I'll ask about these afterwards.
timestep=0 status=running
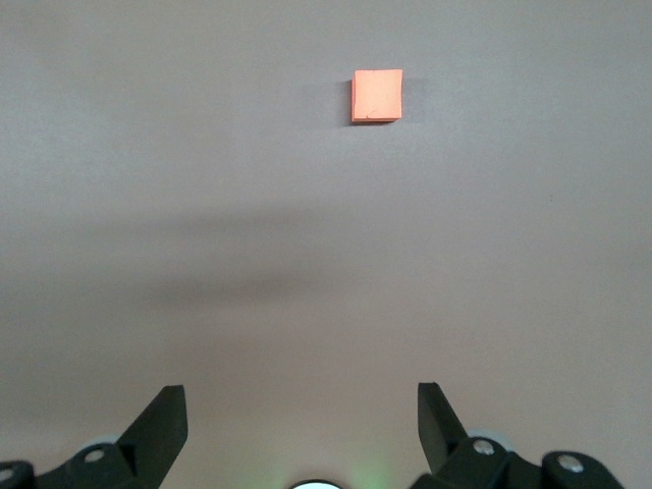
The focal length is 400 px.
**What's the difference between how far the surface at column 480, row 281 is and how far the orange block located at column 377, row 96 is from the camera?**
About 9.2 centimeters

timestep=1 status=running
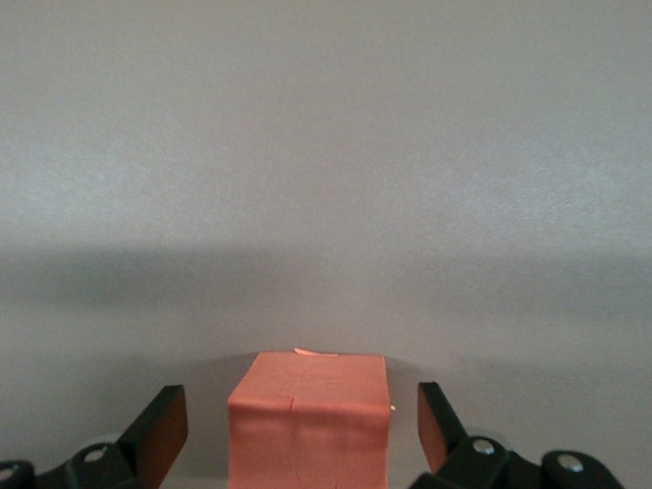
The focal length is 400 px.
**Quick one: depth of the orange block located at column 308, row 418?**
About 14.4 centimeters

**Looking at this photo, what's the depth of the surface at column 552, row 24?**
About 19.0 centimeters

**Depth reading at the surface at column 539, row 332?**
About 19.3 centimeters

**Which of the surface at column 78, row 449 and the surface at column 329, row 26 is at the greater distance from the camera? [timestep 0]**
The surface at column 78, row 449

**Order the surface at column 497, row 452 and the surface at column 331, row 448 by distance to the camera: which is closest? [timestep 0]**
The surface at column 497, row 452

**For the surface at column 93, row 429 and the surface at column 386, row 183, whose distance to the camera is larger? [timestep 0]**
The surface at column 93, row 429

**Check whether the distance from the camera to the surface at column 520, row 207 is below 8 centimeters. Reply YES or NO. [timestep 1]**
NO

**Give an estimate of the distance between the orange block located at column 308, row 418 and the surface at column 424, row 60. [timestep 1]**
About 17.1 centimeters

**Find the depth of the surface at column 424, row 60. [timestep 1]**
About 19.3 centimeters

